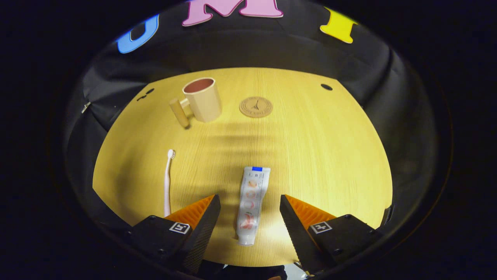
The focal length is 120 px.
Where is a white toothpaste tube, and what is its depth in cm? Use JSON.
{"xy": [250, 204], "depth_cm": 18.3}
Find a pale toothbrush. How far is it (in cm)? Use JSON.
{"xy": [167, 181], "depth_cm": 22.2}
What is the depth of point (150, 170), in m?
0.245
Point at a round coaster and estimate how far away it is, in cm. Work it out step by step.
Position in the image: (256, 107)
Opposite edges: (239, 107), (272, 107)
Span in the image = 272 - 239 = 33 px
Real span ≈ 9.6 cm
Distance from the camera = focal length * real span / span in the image = 120 * 9.6 / 33 = 34.9 cm
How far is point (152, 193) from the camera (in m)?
0.210
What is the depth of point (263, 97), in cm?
36.8
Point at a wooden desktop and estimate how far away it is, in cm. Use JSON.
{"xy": [318, 147], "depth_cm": 26.6}
